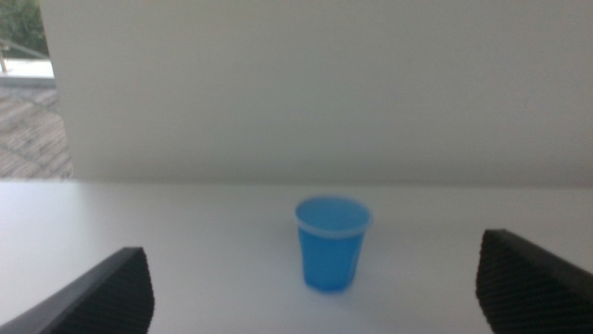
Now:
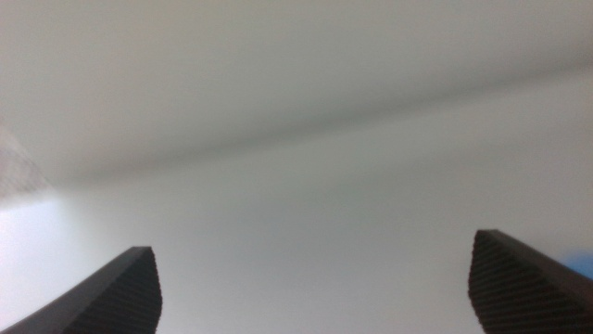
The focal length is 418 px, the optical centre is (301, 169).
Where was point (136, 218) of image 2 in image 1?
[148, 215]
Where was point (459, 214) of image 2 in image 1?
hidden
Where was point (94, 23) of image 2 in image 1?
[169, 24]
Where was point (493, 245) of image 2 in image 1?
on the gripper
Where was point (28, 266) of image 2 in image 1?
[18, 234]
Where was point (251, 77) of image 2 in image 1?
[300, 112]
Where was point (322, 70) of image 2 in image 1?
[371, 122]
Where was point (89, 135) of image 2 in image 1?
[126, 135]
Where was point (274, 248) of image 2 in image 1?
[291, 267]
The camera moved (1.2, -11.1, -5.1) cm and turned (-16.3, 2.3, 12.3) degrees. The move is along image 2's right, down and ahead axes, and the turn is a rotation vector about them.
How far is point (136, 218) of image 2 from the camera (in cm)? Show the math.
Same point in image 1: (148, 215)
Lens distortion: small
With the camera's turn undone = (148, 215) rotated by (16.3, -2.3, -12.3) degrees = (130, 130)
Disparity in y = 130 - 218 = -88 px
Pixels from centre = 130 - 169 = -39 px
Depth = (focal length × move down - pixels from centre × move ahead) / disparity = (418 × (-11.1) - (-39) × (-5.1)) / (-88) = (-4639.8 - 198.9) / (-88) = -4838.7 / (-88) = 55.0 cm
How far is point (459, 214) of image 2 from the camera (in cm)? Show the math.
Same point in image 1: hidden, so can't triangulate
Depth by eye ≈ 48.7 cm
